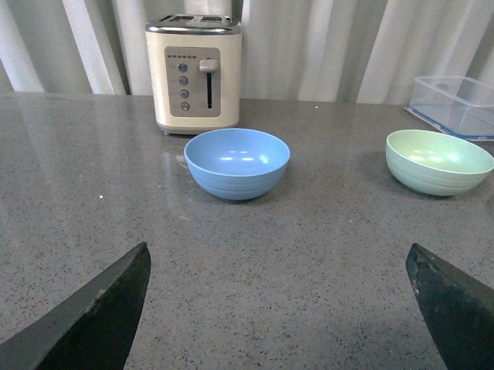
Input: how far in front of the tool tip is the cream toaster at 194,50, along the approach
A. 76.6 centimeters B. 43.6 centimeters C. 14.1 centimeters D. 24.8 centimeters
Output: B
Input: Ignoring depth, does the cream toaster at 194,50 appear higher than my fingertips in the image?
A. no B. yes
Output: B
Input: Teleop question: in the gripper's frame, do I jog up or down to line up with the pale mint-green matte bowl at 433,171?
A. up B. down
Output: B
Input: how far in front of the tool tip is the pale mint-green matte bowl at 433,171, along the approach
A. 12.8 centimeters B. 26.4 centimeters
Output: B
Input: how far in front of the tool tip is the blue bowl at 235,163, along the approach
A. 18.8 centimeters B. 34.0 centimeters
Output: B
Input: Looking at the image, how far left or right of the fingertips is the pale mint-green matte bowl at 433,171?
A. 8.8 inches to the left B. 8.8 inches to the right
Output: B
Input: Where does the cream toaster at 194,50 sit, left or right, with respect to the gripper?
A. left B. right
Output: A
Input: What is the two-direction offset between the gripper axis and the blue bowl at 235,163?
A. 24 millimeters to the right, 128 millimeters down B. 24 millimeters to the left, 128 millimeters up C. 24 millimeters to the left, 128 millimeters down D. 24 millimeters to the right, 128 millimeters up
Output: C
